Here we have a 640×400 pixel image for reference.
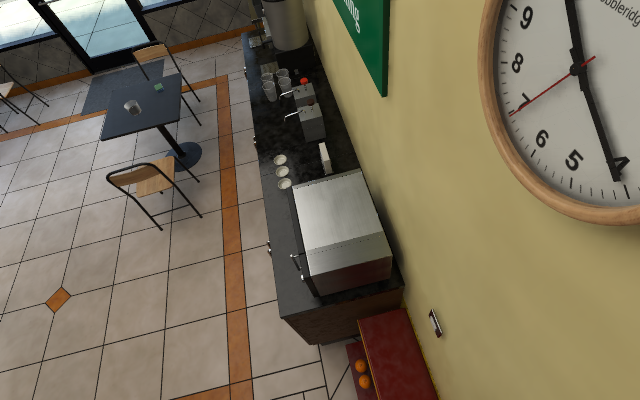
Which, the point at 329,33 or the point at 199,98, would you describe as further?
the point at 199,98

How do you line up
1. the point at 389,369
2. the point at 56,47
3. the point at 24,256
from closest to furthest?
the point at 389,369, the point at 24,256, the point at 56,47

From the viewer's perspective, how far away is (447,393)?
1.319 m

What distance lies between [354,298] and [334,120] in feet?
4.058

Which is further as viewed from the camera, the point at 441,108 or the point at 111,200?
the point at 111,200

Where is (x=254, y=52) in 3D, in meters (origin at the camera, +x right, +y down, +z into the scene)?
(-0.580, -1.306, 2.873)

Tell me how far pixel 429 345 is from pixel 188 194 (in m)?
2.675

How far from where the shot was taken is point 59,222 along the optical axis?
3322 mm

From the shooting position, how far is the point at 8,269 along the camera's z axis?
309.0 cm

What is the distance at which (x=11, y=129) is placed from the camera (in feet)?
14.334

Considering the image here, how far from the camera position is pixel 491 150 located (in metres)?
0.540

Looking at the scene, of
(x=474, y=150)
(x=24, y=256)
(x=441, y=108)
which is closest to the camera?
(x=474, y=150)

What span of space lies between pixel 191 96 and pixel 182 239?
6.913 feet

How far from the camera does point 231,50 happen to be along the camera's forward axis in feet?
15.211

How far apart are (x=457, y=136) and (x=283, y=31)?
6.803 feet

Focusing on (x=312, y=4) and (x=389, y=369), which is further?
(x=312, y=4)

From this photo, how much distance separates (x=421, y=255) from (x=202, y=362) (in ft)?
6.493

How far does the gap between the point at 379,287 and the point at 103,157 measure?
3684 mm

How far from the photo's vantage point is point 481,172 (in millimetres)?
591

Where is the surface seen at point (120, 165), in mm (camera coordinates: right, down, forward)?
(-2248, -389, 3656)

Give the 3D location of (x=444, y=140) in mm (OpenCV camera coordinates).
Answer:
(274, -131, 713)

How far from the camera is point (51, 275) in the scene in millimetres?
2979

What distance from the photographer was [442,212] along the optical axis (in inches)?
33.07
